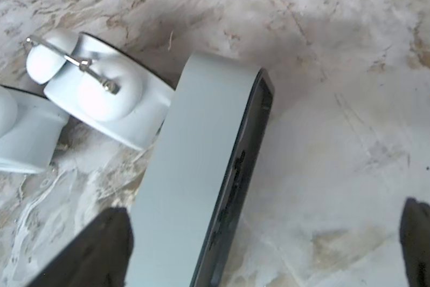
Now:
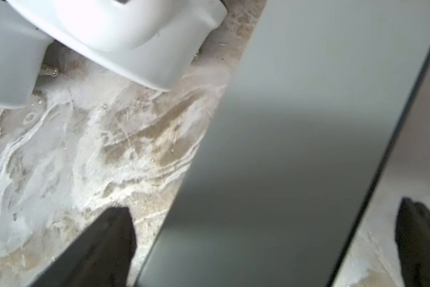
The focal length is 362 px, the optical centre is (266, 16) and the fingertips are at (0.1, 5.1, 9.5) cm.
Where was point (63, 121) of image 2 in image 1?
[69, 183]
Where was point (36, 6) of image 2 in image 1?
[66, 98]
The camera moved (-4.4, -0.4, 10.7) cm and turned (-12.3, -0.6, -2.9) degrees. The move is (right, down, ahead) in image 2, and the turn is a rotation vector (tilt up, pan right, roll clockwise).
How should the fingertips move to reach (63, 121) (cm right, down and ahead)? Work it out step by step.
In image 1: (69, 183)
Lens distortion: small, but non-square pixels can throw off triangulation
Depth by eye ≈ 21.4 cm
Right of the camera ≈ -12.0 cm
Down from the camera ≈ 5.8 cm
Offset = (right, down, depth) - fingertips = (-12.0, 5.8, 21.4) - (0.1, 5.1, 9.5) = (-12.1, 0.7, 11.9) cm
Is that point where the fingertips would close? no
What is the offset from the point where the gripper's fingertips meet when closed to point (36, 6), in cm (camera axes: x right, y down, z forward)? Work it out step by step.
In image 1: (66, 98)
Lens distortion: small
Without the rotation = (66, 98) rotated by (12.3, 0.6, 2.9) degrees = (73, 9)
Shift in x = 73 - 36 = 37 px
Pixels from centre = 73 - 266 = -193 px
Depth = (focal length * move right - pixels from centre * move ahead) / shift = (362 * (-4.4) - (-193) * 10.7) / 37 = (-1592.8 - (-2065.1)) / 37 = 472.3 / 37 = 12.8 cm
Right of the camera = (x - centre x) * depth / focal length = (36 - 266) * 12.8 / 362 = -8.1 cm
Down from the camera = (y - centre y) * depth / focal length = (6 - 16) * 12.8 / 362 = -0.4 cm
Offset = (right, down, depth) - fingertips = (-8.1, -0.4, 12.8) - (0.1, 5.1, 9.5) = (-8.2, -5.5, 3.3) cm
Is that point where the fingertips would close? no
